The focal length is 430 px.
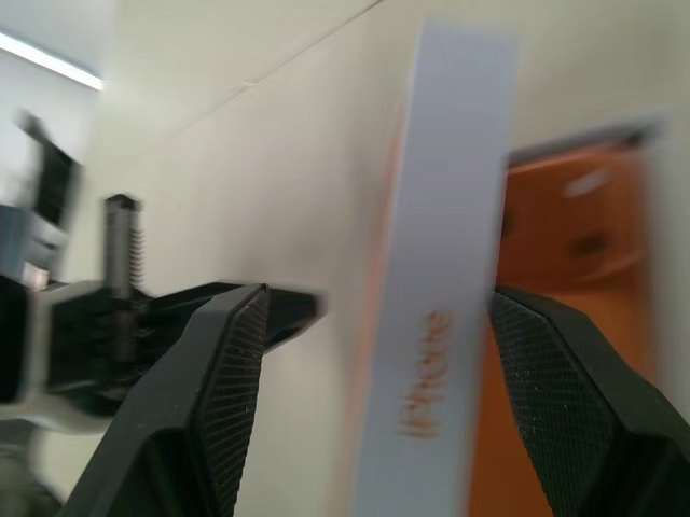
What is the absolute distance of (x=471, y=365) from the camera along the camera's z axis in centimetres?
9.0

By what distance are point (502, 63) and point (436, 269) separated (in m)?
0.053

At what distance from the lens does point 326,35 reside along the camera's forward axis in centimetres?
30.8

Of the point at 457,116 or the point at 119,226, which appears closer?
the point at 457,116

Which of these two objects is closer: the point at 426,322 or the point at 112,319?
the point at 426,322

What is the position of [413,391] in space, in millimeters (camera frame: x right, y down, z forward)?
(15, 28, 88)

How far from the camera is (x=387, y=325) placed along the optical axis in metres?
0.090

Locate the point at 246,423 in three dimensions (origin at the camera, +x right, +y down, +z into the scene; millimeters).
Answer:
(-17, 31, 78)

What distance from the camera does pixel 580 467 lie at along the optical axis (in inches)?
2.49

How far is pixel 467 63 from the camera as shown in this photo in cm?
10.1

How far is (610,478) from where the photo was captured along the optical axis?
5.9 cm

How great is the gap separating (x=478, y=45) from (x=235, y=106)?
1.048 feet

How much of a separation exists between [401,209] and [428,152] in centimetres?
1.5

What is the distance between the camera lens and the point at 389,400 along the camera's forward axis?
88mm

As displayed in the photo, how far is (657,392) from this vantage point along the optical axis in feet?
0.202

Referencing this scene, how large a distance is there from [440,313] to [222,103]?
370 millimetres

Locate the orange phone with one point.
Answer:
(573, 249)

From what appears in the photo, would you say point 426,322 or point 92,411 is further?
point 92,411
